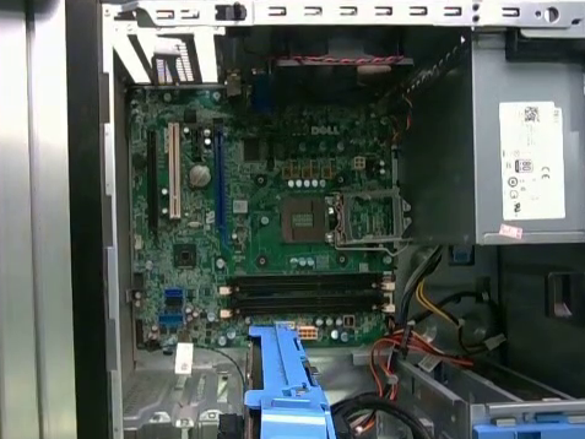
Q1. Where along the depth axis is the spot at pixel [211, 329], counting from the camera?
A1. approximately 44.1 cm

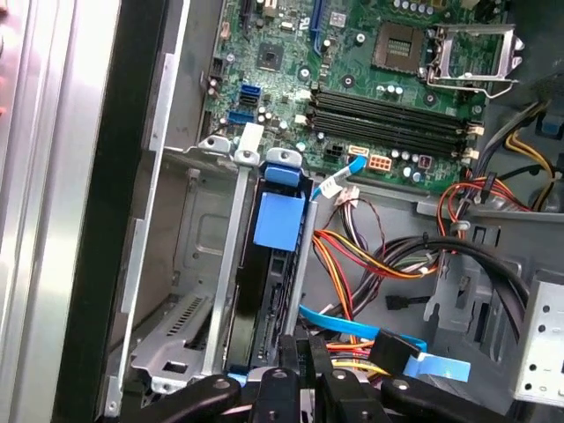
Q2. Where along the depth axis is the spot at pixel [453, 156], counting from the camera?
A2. approximately 30.6 cm

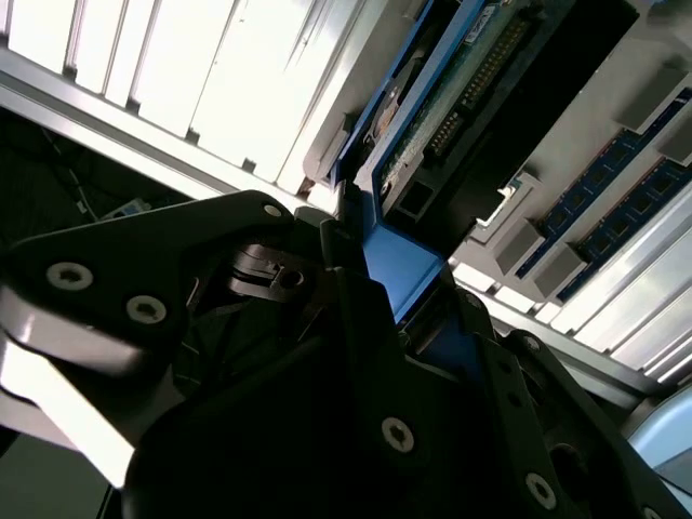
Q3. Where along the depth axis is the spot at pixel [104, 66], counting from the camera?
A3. approximately 25.7 cm

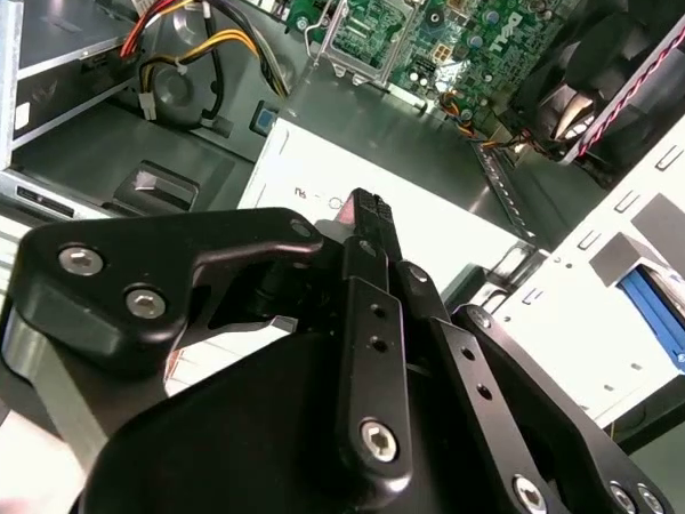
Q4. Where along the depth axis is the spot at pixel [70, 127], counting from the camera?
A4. approximately 28.2 cm

